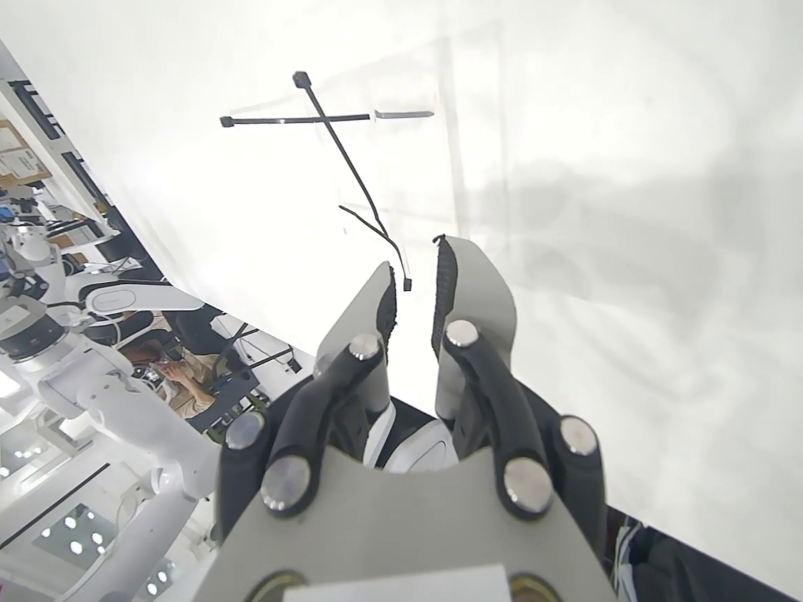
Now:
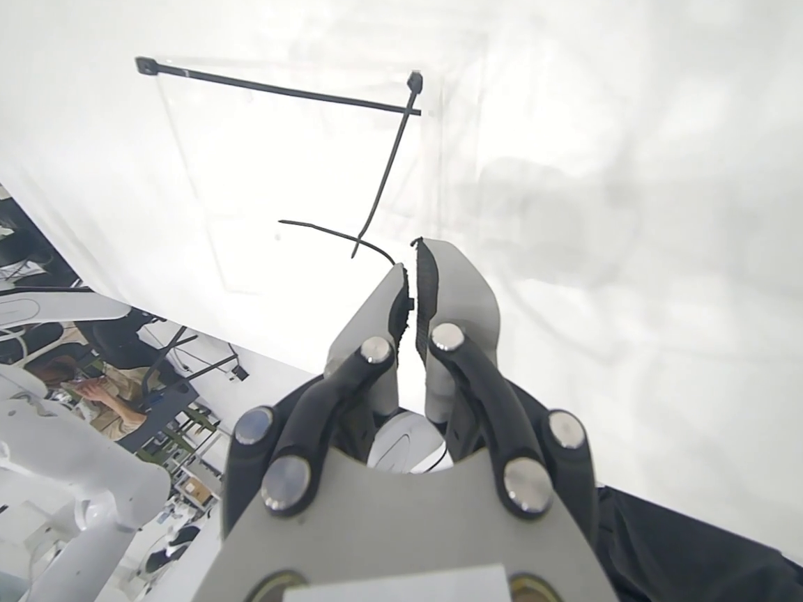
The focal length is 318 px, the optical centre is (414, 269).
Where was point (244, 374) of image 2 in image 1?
[297, 367]
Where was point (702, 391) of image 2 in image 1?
[753, 432]
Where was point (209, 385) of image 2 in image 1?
[268, 375]
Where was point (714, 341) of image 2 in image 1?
[764, 376]
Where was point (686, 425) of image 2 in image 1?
[736, 469]
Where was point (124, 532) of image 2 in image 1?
[188, 500]
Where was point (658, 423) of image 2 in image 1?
[701, 463]
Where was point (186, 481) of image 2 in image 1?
hidden
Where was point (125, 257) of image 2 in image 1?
[195, 258]
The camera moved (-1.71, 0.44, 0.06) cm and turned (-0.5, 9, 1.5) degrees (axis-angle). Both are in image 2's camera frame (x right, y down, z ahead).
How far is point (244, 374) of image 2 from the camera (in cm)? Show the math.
Same point in image 1: (297, 367)
Lens distortion: small
Without the rotation = (297, 367) rotated by (0.5, -9, -1.5) degrees = (240, 375)
Disparity in x = 240 − 244 = -4 px, too small to triangulate
Depth ≈ 300.9 cm
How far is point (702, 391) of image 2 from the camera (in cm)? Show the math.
Same point in image 1: (753, 432)
Lens distortion: small
Without the rotation = (753, 432) rotated by (0.5, -9, -1.5) degrees = (663, 400)
Disparity in x = 663 − 702 = -39 px
Pixels from centre = 663 − 414 = 249 px
Depth = (focal length × move right − pixels from centre × move ahead) ÷ disparity = (318 × (-1.71) − 249 × 0.06) ÷ (-39) = (-543.78 − 14.94) ÷ (-39) = -558.72 ÷ (-39) = 14.3 cm
